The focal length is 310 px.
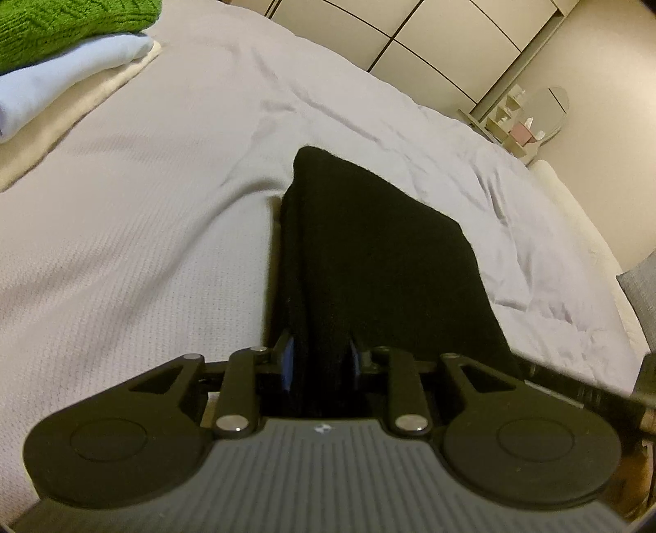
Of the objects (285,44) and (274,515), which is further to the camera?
(285,44)

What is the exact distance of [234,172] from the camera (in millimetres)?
260

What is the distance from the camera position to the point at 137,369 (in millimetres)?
117

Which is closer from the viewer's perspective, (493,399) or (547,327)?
(493,399)

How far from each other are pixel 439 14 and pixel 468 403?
231.5 cm

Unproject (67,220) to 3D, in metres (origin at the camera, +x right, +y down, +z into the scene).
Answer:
(-0.162, -0.026, 0.141)

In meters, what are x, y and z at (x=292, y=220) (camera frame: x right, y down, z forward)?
(-0.021, -0.028, 0.206)

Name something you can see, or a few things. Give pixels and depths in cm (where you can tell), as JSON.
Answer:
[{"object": "pale grey bed", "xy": [122, 254], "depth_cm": 14.8}, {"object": "folded black garment", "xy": [369, 254]}]

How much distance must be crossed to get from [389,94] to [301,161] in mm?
888

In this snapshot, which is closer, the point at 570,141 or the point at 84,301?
the point at 84,301

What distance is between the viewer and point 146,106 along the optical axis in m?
0.25

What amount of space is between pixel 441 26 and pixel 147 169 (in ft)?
7.31

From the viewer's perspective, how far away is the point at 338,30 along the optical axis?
1.60 meters

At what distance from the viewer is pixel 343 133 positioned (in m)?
0.47

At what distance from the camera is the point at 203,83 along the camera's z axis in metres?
0.32

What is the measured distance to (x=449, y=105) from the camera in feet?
6.52

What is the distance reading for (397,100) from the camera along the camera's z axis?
93.0cm

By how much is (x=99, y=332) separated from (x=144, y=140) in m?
0.19
